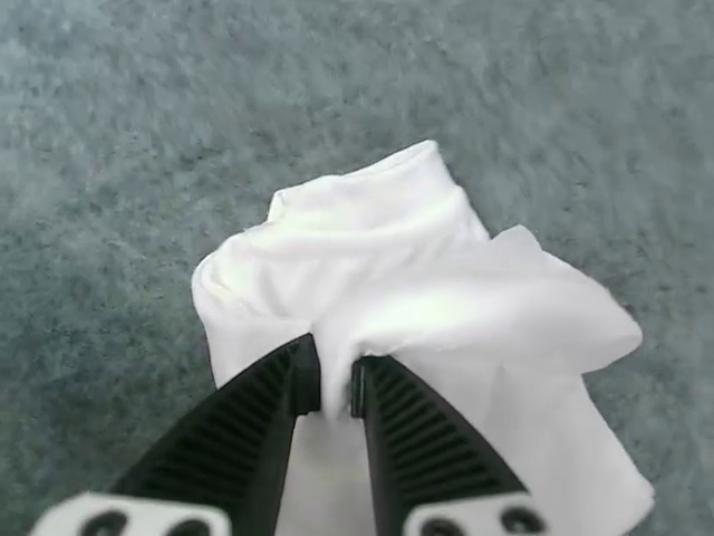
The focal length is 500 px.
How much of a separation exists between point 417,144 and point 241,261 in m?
0.080

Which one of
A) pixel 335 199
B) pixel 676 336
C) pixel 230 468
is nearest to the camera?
pixel 230 468

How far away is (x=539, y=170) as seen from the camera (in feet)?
0.656

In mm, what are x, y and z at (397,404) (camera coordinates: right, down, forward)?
(6, 29, 105)

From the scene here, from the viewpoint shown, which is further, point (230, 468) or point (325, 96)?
point (325, 96)

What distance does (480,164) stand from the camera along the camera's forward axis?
19.7cm

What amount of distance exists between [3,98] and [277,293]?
0.119 meters

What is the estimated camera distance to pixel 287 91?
0.613 feet

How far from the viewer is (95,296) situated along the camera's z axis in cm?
17.7

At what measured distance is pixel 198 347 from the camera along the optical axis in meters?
0.182

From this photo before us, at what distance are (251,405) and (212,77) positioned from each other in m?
0.132

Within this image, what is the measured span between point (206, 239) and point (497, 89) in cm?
12.5

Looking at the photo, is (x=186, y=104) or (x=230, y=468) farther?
(x=186, y=104)

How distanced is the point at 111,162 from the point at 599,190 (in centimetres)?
18.6

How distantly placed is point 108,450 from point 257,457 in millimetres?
118

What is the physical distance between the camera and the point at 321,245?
162 millimetres

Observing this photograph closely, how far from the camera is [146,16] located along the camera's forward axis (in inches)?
7.14

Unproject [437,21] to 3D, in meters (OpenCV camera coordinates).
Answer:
(0.027, -0.095, 0.195)

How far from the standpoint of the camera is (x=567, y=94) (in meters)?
0.202

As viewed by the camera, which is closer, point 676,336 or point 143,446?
point 143,446

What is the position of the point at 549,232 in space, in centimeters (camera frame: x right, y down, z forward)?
(7.2, -1.4, 20.0)

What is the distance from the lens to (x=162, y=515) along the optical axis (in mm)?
70

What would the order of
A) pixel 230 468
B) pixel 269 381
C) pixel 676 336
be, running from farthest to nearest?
1. pixel 676 336
2. pixel 269 381
3. pixel 230 468
